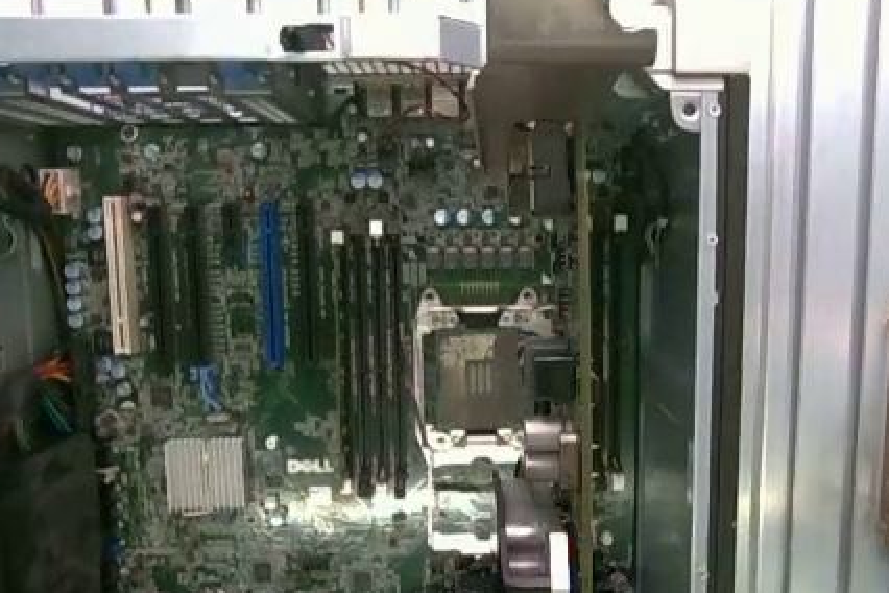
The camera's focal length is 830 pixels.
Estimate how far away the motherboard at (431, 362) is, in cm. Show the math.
Physical size ≈ 30.7 cm
Edges: (93, 367), (635, 360)
Size in the image = √((635 − 93)² + (367 − 360)²) = 542 px
Distance from the camera = focal length × physical size ÷ size in the image = 830 × 30.7 ÷ 542 = 47.0 cm
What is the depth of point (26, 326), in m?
0.43
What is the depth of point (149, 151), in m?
0.45
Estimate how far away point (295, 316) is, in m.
0.47
